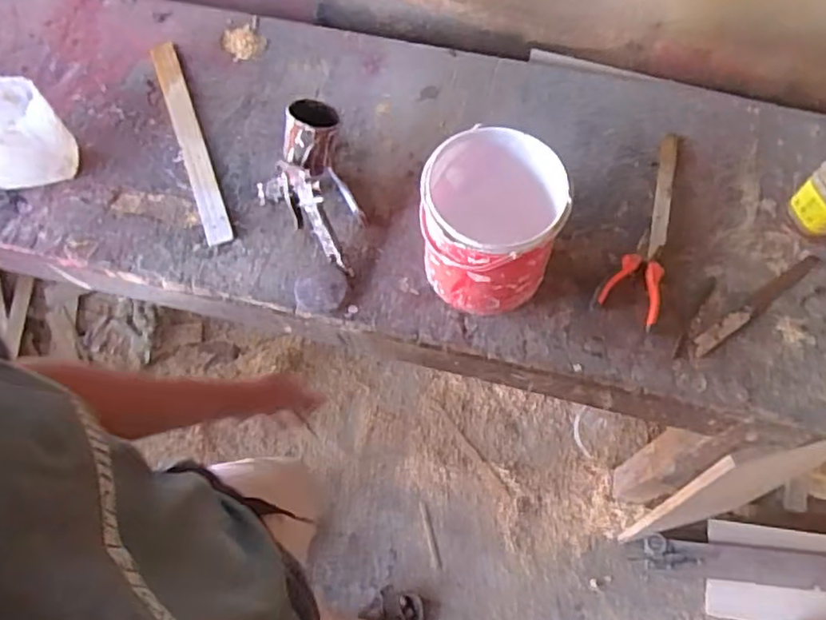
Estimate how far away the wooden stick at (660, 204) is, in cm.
97.1
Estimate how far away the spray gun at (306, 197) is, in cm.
93.3
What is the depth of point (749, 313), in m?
0.897
